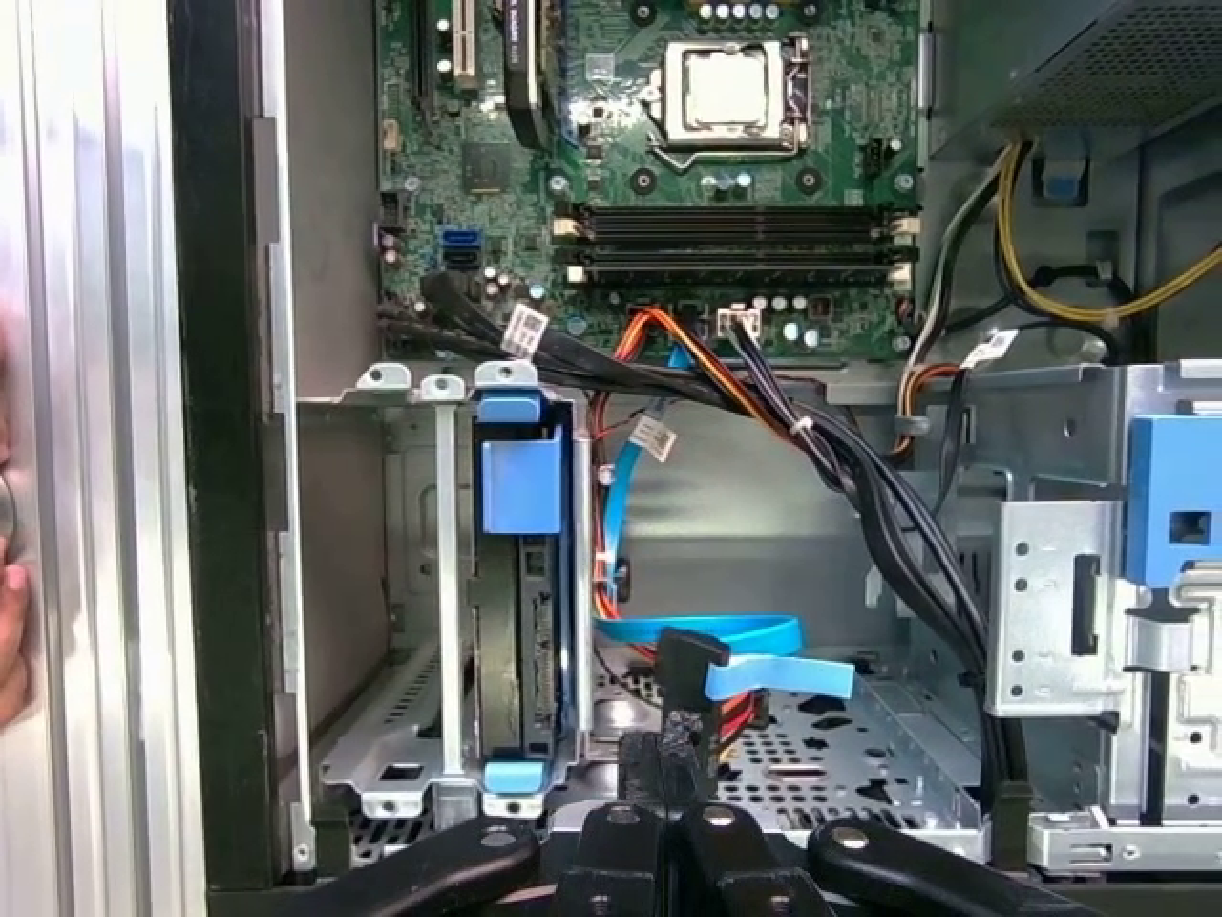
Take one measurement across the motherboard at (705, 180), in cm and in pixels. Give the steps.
Physical size ≈ 24.3 cm
Edge pixels: (380, 180), (917, 180)
Apparent size = 917 - 380 = 537 px
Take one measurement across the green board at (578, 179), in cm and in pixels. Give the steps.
Physical size ≈ 24.2 cm
Edge pixels: (380, 179), (915, 179)
Apparent size = 915 - 380 = 535 px
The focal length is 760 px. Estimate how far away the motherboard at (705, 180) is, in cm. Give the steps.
Depth = focal length * physical size / apparent size = 760 * 24.3 / 537 = 34.4 cm
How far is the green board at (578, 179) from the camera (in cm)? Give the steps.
Depth = focal length * physical size / apparent size = 760 * 24.2 / 535 = 34.4 cm
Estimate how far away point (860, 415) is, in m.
0.36
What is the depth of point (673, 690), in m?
0.17
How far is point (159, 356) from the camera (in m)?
0.37
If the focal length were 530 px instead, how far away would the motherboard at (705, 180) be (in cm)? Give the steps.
Depth = focal length * physical size / apparent size = 530 * 24.3 / 537 = 24.0 cm
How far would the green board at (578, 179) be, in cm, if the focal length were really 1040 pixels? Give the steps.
Depth = focal length * physical size / apparent size = 1040 * 24.2 / 535 = 47.0 cm
